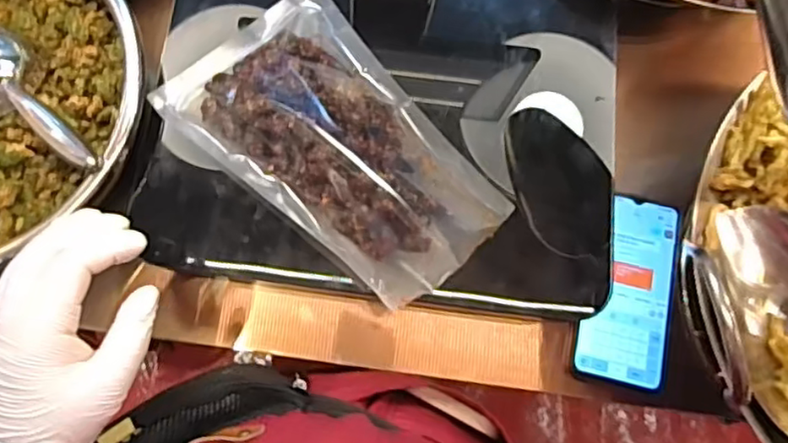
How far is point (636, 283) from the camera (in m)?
0.542
